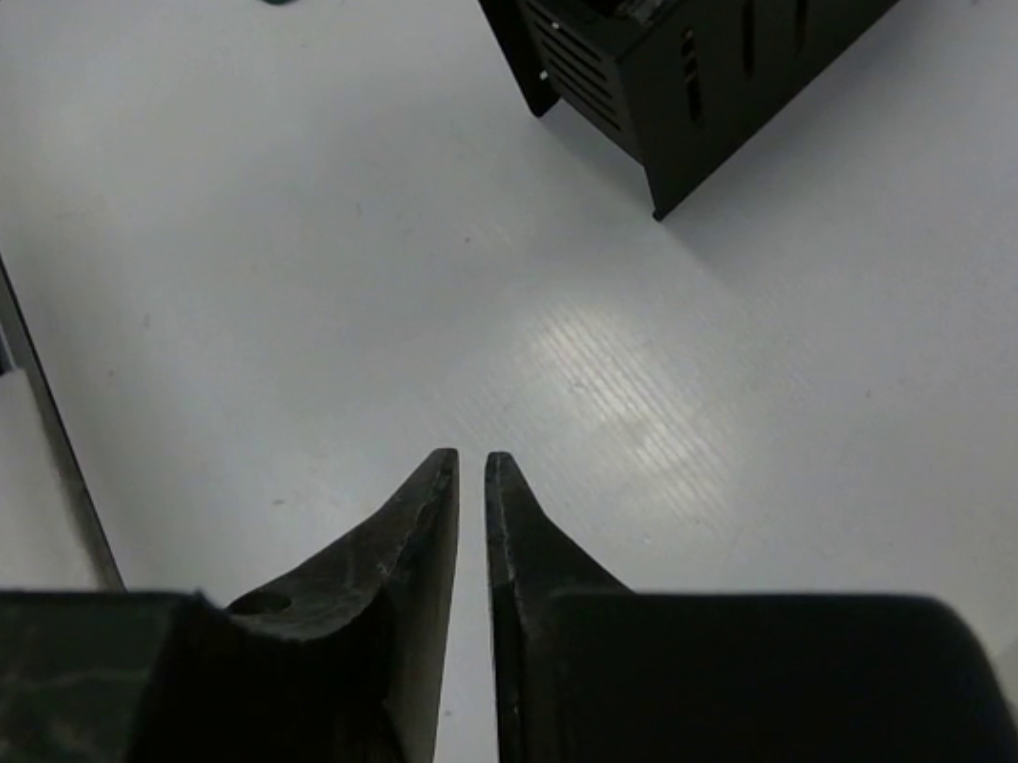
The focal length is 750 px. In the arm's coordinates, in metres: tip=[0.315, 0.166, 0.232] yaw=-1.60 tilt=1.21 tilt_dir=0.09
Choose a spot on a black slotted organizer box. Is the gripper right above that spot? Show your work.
Black slotted organizer box: at (679, 31)
Spot straight below the gripper: (631, 559)
Gap right in the image ≈ 0.045 m
Gap up in the image ≈ 0.182 m
Image right, in the arm's axes = (cos(yaw), sin(yaw)) = (cos(-1.60), sin(-1.60)) = (-0.029, -1.000)
Image up, in the arm's axes = (-sin(yaw), cos(yaw)) = (1.000, -0.029)
Move = gap right × image right + gap up × image up = 0.045 × (-0.029, -1.000) + 0.182 × (1.000, -0.029) = (0.181, -0.050) m
Goal = tip + move = (0.315, 0.166) + (0.181, -0.050) = (0.496, 0.116) m
Length of the move = √(0.181² + (-0.050)²) = 0.188 m
Lined up (within 0.02 m)? 0.188 ≥ 0.02, so no
